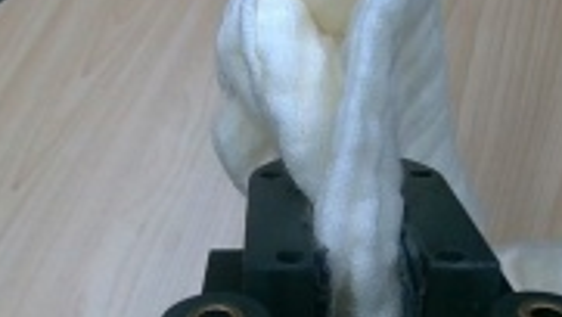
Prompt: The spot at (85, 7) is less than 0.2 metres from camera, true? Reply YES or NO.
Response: NO

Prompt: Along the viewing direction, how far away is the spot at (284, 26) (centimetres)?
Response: It's 11.2 centimetres away.

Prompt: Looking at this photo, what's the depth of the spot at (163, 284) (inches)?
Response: Its depth is about 12.3 inches.

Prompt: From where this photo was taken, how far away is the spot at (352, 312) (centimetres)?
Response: Estimated at 8.8 centimetres.

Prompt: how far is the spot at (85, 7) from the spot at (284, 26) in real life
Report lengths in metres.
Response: Just about 0.322 metres.

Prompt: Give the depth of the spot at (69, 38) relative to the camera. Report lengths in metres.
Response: Roughly 0.396 metres from the viewpoint.

